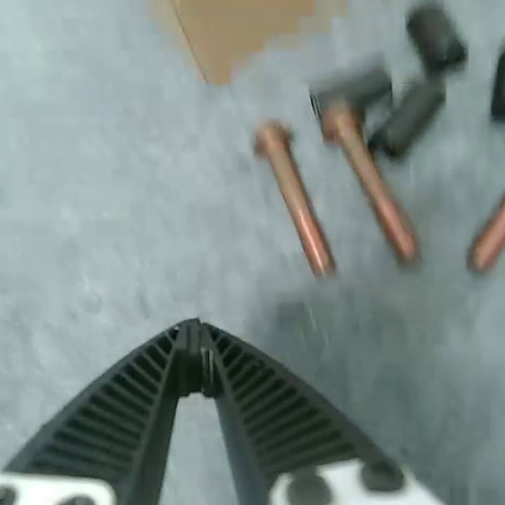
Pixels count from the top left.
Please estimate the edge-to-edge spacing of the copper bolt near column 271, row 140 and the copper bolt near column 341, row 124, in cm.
1.4
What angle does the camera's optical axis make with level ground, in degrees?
62
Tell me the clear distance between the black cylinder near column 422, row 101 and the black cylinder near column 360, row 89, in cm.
1.0
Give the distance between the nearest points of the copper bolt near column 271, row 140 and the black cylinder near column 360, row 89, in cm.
1.4
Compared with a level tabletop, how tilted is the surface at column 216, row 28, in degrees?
89
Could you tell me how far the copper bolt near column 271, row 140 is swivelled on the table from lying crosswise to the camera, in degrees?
69
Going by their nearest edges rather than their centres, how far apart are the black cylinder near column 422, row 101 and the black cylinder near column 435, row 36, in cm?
1.6
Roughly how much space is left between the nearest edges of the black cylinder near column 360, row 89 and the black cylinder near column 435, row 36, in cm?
1.9
